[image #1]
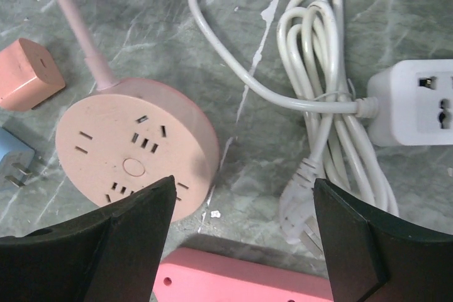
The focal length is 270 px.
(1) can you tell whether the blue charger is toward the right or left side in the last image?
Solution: left
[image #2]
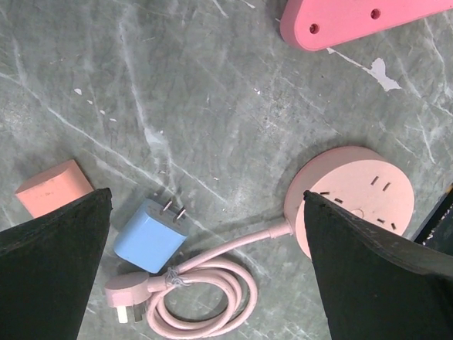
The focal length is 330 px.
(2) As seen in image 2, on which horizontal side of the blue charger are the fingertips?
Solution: right
